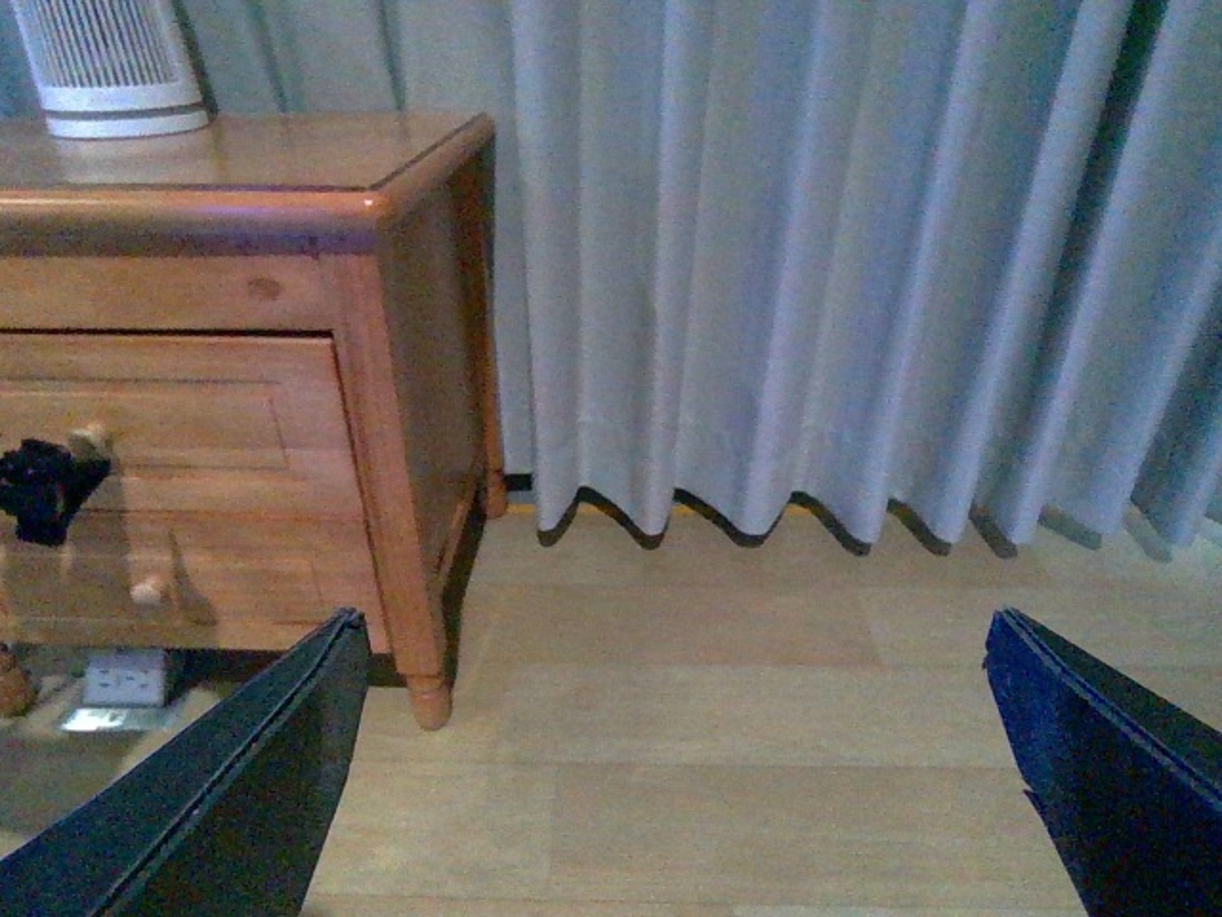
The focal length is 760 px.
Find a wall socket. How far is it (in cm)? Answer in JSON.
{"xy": [121, 677], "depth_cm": 73.6}
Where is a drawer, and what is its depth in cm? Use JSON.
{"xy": [222, 425], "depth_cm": 52.9}
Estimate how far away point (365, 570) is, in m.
0.59
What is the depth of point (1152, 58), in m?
0.69
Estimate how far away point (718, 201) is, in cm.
81.3
